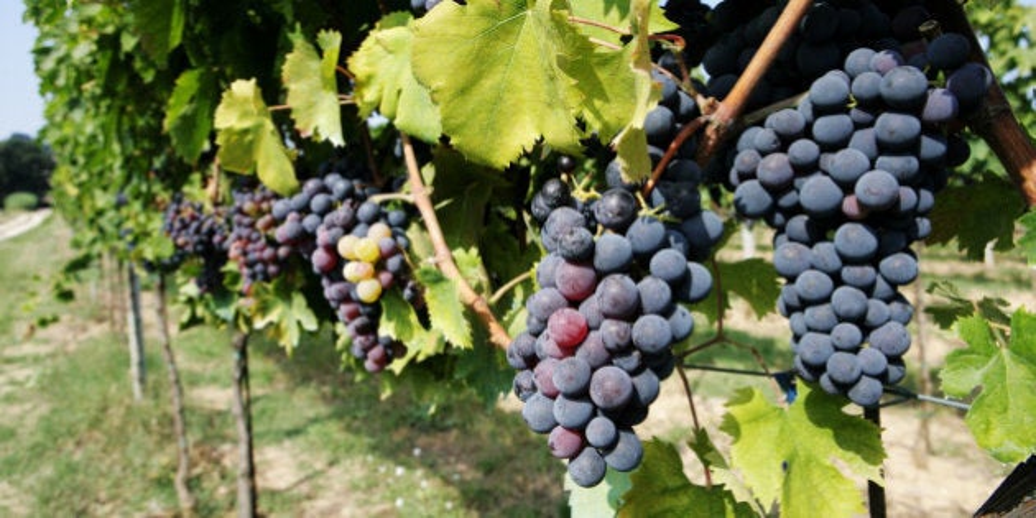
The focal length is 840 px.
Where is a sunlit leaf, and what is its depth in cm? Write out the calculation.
Position in the image: (314, 86)
Endpoints: (300, 32), (323, 138)
Size in pixels = sqrt((323 - 300)^2 + (138 - 32)^2) = 108 px
Real size ≈ 9.6 cm
Depth = focal length * real size / size in pixels = 840 * 9.6 / 108 = 74.7 cm
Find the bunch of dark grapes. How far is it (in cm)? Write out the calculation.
Position in the image: (855, 203)
Endpoints: (819, 383), (892, 51)
Size in pixels = sqrt((892 - 819)^2 + (383 - 51)^2) = 340 px
Real size ≈ 20.0 cm
Depth = focal length * real size / size in pixels = 840 * 20.0 / 340 = 49.4 cm
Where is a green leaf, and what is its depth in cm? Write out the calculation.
Position in the image: (393, 79)
Endpoints: (374, 30), (425, 140)
Size in pixels = sqrt((425 - 374)^2 + (140 - 30)^2) = 121 px
Real size ≈ 9.4 cm
Depth = focal length * real size / size in pixels = 840 * 9.4 / 121 = 65.3 cm
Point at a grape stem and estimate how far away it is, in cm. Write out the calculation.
Position in the image: (444, 249)
Endpoints: (400, 132), (500, 347)
Size in pixels = sqrt((500 - 400)^2 + (347 - 132)^2) = 237 px
Real size ≈ 18.9 cm
Depth = focal length * real size / size in pixels = 840 * 18.9 / 237 = 67.0 cm
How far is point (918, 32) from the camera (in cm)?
48.9
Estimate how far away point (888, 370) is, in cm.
49.5
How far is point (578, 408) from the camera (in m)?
0.481
